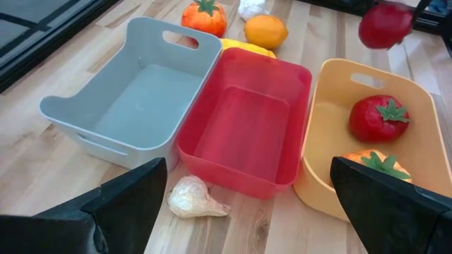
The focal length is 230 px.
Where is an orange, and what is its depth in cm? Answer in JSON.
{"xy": [265, 30], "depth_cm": 39.8}
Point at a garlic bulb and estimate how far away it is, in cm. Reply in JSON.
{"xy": [192, 203], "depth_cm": 22.6}
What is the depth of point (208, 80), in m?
0.277
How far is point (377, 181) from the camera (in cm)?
7.7
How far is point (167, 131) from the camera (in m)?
0.308
